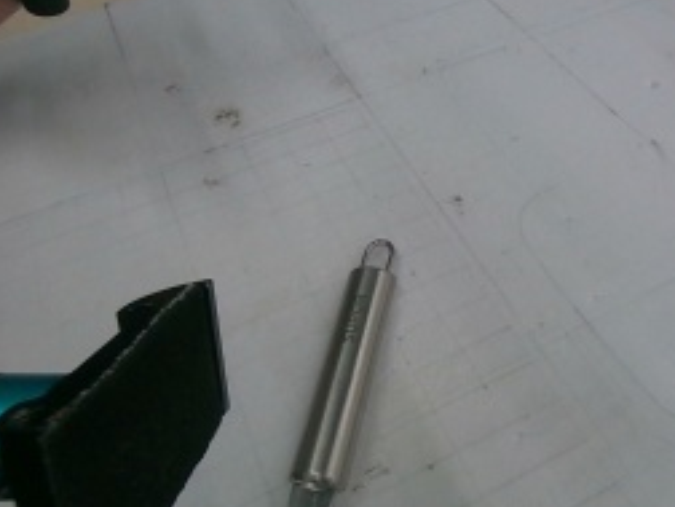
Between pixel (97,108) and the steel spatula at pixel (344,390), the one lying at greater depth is pixel (97,108).
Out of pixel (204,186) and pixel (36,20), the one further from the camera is pixel (36,20).
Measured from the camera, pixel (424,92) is 363 mm away.
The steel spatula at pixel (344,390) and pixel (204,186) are 159 mm apart.
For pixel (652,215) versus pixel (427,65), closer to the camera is pixel (652,215).
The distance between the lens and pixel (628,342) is 237 mm.
